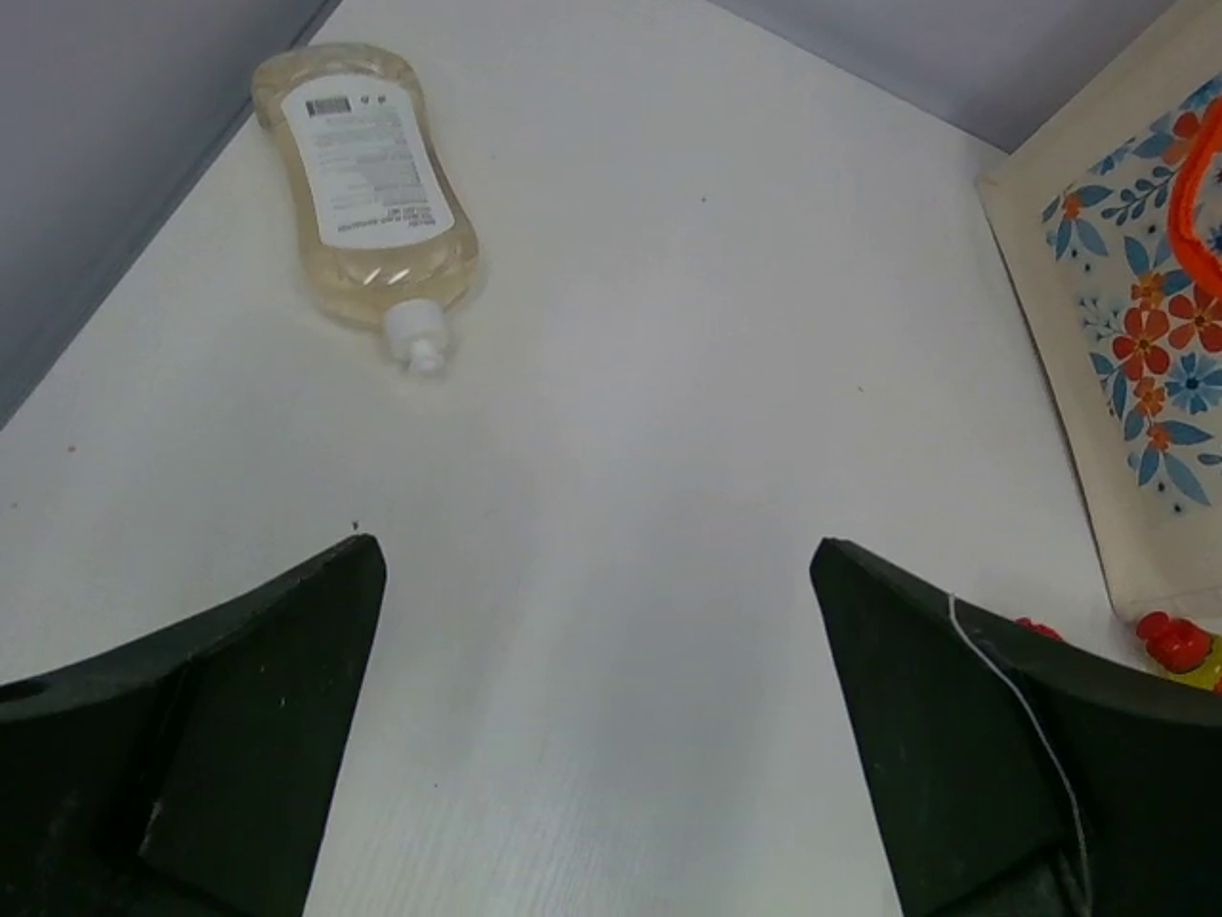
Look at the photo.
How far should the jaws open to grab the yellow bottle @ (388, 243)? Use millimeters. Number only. 85
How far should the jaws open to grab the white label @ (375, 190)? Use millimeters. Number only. 66
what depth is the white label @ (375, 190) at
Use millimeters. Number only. 385
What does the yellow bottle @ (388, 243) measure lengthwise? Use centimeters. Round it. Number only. 20
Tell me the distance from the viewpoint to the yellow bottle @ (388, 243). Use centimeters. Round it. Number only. 37
